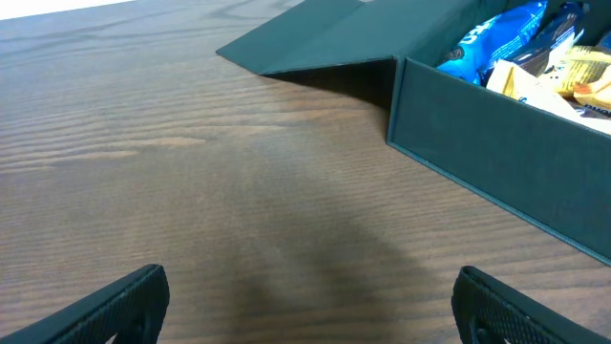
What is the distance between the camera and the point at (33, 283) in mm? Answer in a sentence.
I'd estimate 211 mm.
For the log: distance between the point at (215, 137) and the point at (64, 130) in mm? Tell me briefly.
approx 159 mm
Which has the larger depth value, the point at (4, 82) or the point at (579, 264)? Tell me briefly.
the point at (4, 82)
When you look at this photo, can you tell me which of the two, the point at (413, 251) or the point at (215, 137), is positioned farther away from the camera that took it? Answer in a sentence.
The point at (215, 137) is deeper.
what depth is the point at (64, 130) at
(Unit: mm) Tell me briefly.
About 305 mm from the camera.
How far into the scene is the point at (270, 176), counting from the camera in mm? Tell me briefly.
254 mm.
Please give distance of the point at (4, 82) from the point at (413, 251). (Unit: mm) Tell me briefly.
Somewhere around 486 mm.
